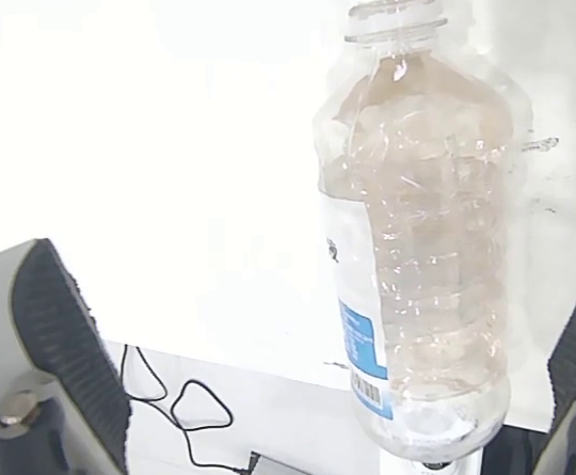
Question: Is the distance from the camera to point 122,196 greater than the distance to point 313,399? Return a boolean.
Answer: False

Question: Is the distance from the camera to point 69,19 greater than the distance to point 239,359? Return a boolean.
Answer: False

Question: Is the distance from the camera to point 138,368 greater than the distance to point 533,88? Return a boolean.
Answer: True

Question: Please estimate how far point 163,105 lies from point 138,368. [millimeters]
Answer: Somewhere around 1197 millimetres.

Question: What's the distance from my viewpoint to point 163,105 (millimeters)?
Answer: Roughly 239 millimetres.

